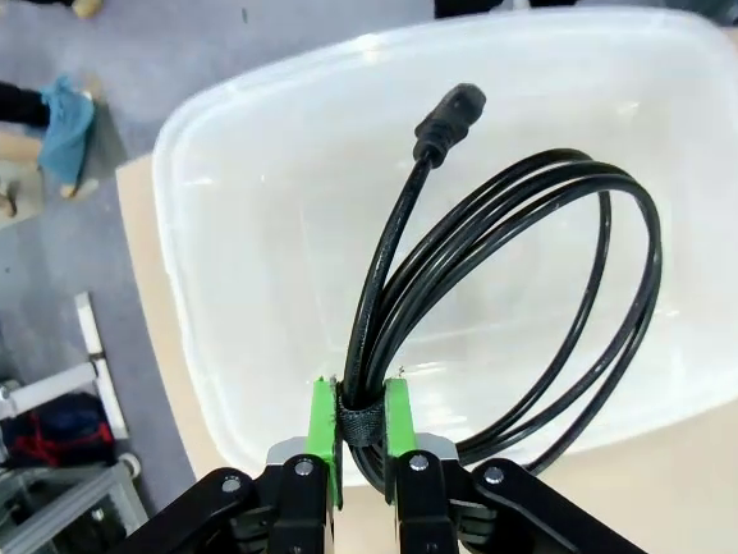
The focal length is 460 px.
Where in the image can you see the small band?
(362, 426)

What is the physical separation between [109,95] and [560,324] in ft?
5.121

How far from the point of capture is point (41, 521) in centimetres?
88.2

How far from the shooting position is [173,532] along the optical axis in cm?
8.3

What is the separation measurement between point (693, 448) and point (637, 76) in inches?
11.66

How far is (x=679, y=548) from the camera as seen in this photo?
0.310 m

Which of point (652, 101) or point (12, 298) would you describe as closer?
point (652, 101)

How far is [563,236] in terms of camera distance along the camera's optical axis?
29.7 centimetres

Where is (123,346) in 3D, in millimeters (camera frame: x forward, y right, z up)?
(1349, -796, -220)

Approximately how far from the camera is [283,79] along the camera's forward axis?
0.703 feet

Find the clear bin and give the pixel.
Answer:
(238,206)

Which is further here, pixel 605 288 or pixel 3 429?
pixel 3 429

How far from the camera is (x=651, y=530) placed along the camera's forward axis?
31.3cm

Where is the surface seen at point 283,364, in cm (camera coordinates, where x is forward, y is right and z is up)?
(29.9, -5.7, -5.7)

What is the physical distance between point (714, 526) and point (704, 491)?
0.053 metres

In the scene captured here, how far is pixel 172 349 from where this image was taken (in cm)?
35.1

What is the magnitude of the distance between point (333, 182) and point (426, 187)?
64mm

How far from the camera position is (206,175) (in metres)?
0.247

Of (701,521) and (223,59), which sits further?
(223,59)

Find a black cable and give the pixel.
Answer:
[518,297]
